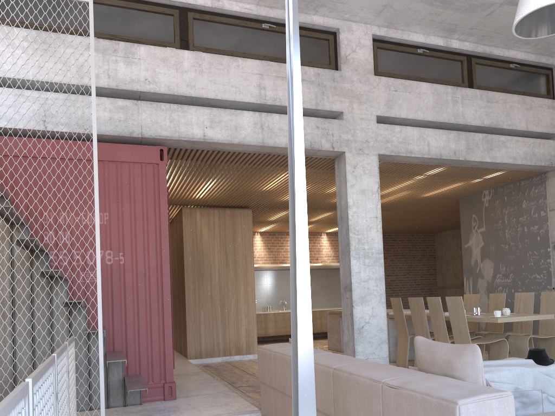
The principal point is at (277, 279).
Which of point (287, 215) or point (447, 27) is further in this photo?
point (287, 215)

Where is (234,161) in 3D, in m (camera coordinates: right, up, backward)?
(-0.61, 1.70, -6.82)

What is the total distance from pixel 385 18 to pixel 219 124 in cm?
290

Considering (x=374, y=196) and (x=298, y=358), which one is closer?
(x=298, y=358)

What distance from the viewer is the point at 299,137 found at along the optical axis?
84.8 inches

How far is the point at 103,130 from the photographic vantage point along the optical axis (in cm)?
552

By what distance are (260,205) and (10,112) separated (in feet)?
18.7

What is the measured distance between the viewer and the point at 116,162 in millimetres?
5664

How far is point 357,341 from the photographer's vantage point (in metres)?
6.50

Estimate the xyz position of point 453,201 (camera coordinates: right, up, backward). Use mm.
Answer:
(3931, 1752, -10622)

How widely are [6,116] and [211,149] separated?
234 centimetres

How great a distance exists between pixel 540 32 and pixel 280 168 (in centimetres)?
437

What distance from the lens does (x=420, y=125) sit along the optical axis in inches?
286

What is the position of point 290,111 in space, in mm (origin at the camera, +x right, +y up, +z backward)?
(62, 779, -2206)

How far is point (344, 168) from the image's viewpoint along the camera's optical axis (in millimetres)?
6602

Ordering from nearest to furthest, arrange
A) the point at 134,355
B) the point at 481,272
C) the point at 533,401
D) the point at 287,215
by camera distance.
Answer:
the point at 533,401
the point at 134,355
the point at 481,272
the point at 287,215

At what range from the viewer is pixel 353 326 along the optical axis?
651cm

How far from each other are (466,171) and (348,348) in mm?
3804

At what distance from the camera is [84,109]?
5458 mm

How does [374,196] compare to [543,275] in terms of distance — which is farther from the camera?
[543,275]

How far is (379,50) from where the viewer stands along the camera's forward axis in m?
6.97

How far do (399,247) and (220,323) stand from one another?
27.7 ft

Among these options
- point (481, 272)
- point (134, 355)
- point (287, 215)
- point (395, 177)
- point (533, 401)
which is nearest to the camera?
point (533, 401)
